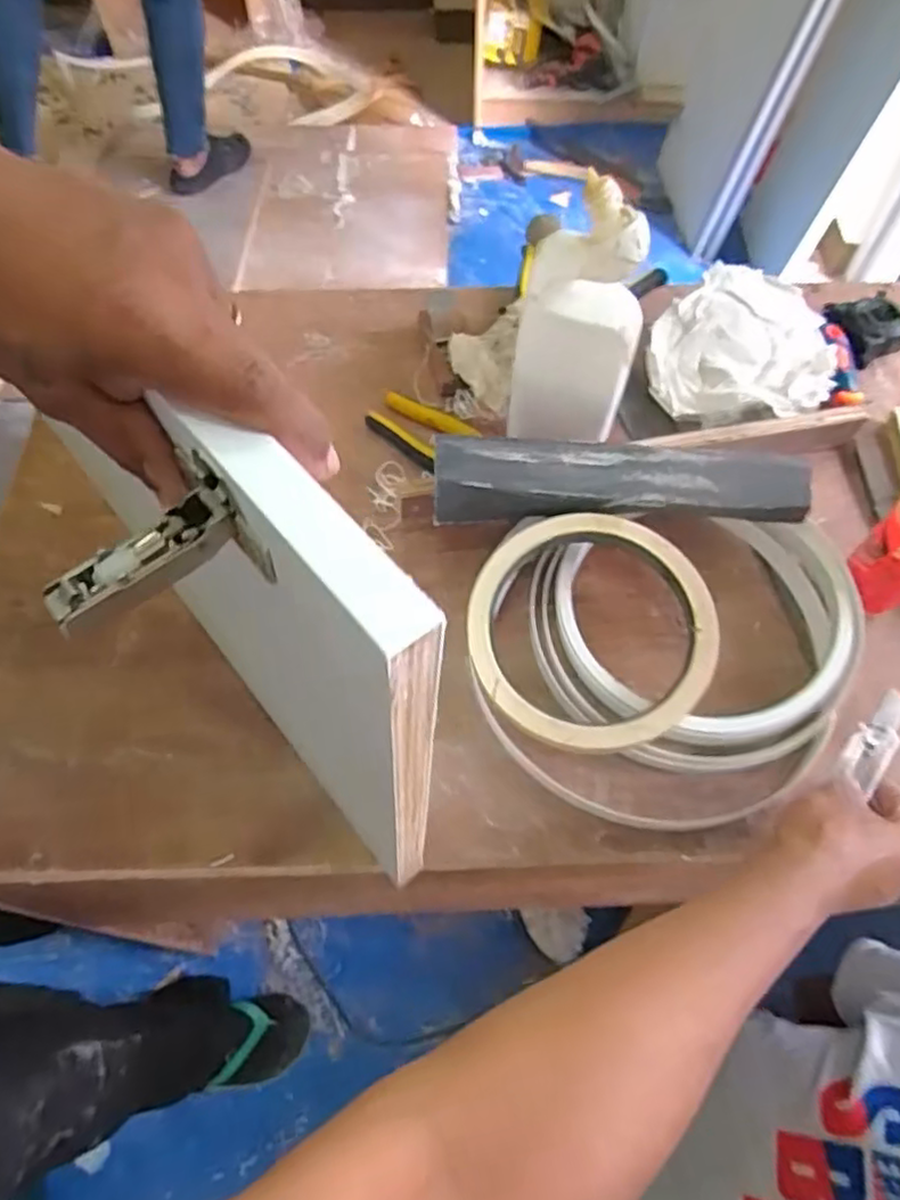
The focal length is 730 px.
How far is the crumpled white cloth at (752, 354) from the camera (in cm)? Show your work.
Opposite edges: (645, 348), (835, 348)
Actual size ≈ 18.4 cm
Size in pixels = 835 − 645 = 190 px
Depth = focal length × actual size / size in pixels = 730 × 18.4 / 190 = 70.7 cm
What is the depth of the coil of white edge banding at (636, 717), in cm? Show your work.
Opposite edges: (467, 651), (860, 651)
Actual size ≈ 30.2 cm
Size in pixels = 860 − 467 = 393 px
Depth = focal length × actual size / size in pixels = 730 × 30.2 / 393 = 56.1 cm
